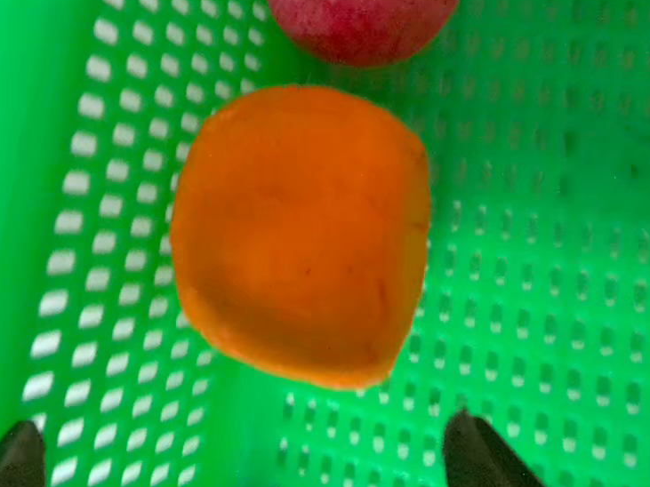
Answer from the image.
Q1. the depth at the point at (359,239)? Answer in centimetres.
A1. 12.2

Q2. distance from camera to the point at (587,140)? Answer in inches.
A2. 6.7

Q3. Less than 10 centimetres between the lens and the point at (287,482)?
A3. Nope

